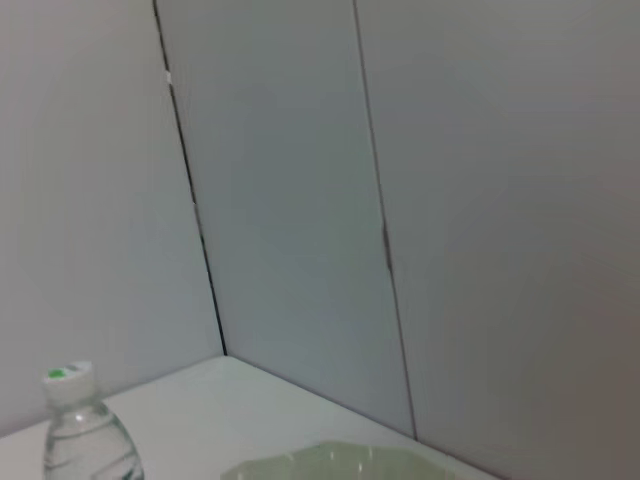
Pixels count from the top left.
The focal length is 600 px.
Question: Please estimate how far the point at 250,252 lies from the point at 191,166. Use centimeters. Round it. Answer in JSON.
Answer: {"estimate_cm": 17}

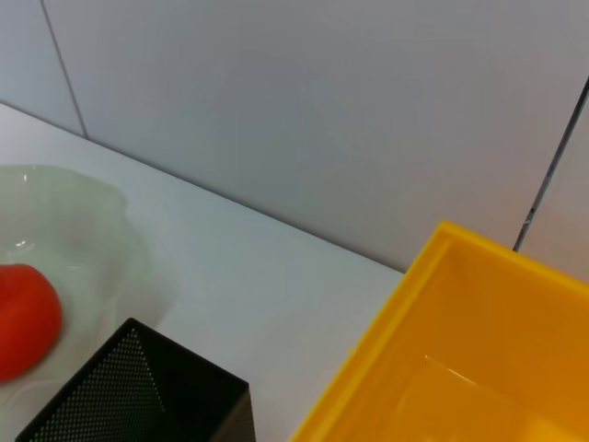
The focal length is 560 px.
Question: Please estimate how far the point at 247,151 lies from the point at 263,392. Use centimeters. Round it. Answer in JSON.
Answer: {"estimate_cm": 19}

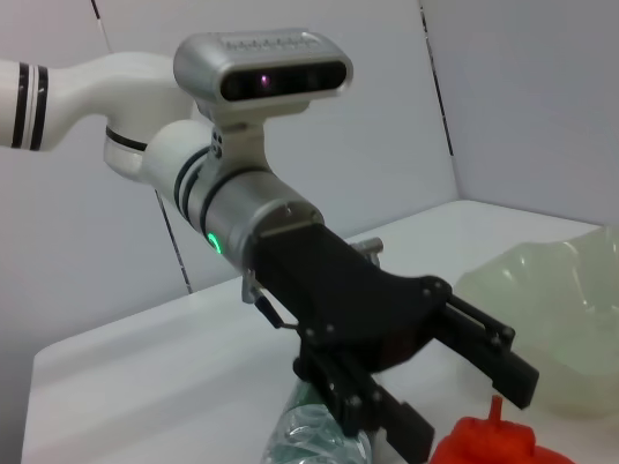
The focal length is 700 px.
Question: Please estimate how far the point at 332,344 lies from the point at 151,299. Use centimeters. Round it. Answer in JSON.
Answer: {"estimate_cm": 64}

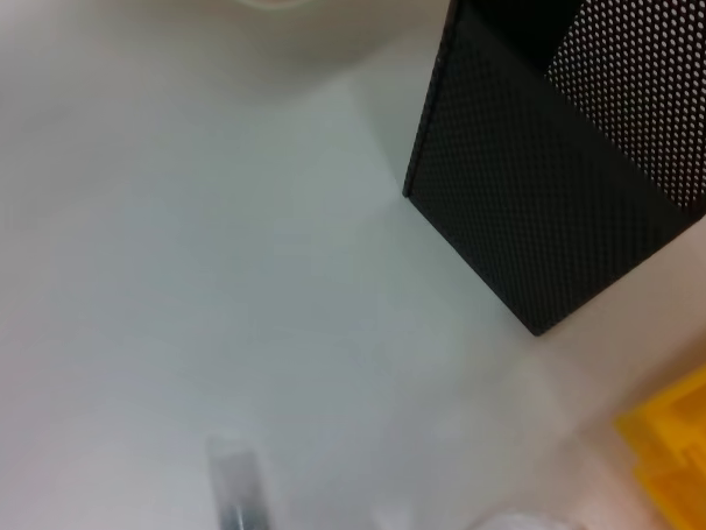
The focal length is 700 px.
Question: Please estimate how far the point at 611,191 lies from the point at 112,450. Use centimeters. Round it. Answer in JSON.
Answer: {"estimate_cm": 17}

